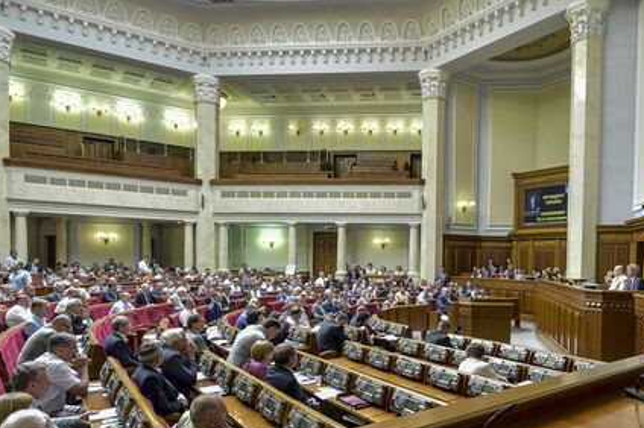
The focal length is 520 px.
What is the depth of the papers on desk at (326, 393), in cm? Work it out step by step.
Opposite edges: (313, 393), (342, 392)
True size ≈ 25.9 cm
Size in the image = √((342 − 313)² + (393 − 392)²) = 29 px
Distance = focal length × true size / size in the image = 520 × 25.9 / 29 = 464.4 cm
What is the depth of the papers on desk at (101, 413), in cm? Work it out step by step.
Opposite edges: (89, 418), (116, 412)
True size ≈ 20.5 cm
Size in the image = √((116 − 89)² + (418 − 412)²) = 28 px
Distance = focal length × true size / size in the image = 520 × 20.5 / 28 = 380.7 cm
